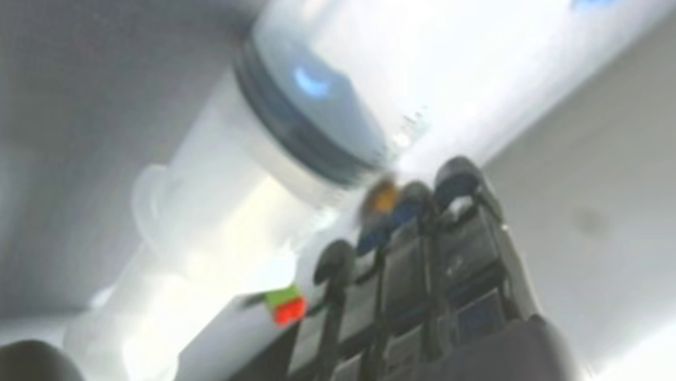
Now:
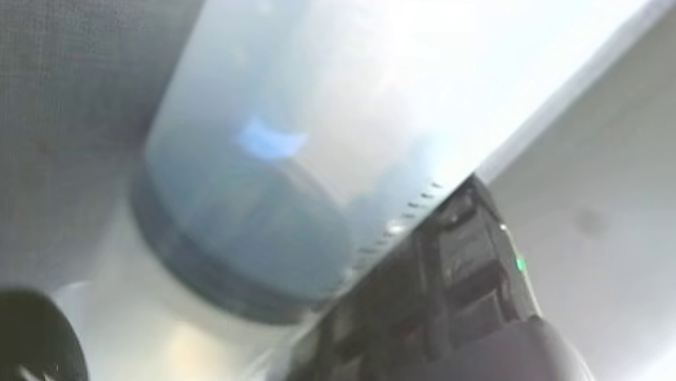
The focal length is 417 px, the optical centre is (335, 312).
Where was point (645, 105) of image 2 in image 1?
[601, 133]
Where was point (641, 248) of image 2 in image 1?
[587, 258]
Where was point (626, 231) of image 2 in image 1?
[575, 242]
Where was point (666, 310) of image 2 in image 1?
[603, 316]
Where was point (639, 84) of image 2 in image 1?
[597, 114]
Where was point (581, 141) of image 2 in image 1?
[545, 158]
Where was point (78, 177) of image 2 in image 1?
[158, 42]
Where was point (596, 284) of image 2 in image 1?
[546, 288]
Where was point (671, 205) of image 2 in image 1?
[615, 223]
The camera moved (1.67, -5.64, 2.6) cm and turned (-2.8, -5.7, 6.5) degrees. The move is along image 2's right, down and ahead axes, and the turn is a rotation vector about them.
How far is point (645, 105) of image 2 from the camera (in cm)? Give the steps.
Match in image 1: (601, 133)
Lens distortion: small
Corrected for the turn = (601, 133) rotated by (2.8, 5.7, -6.5) degrees = (645, 60)
Parallax in y = 60 − 105 = -45 px
Pixels from centre = 60 − 312 = -252 px
Depth = (focal length × move down − pixels from centre × move ahead) / parallax = (417 × (-5.64) − (-252) × 2.6) / (-45) = (-2351.88 − (-655.2)) / (-45) = -1696.68 / (-45) = 37.7 cm
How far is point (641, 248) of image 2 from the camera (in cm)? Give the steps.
Match in image 1: (587, 258)
Lens distortion: small
Corrected for the turn = (587, 258) rotated by (2.8, 5.7, -6.5) degrees = (640, 200)
Parallax in y = 200 − 248 = -48 px
Pixels from centre = 200 − 312 = -112 px
Depth = (focal length × move down − pixels from centre × move ahead) / parallax = (417 × (-5.64) − (-112) × 2.6) / (-48) = (-2351.88 − (-291.2)) / (-48) = -2060.68 / (-48) = 42.9 cm
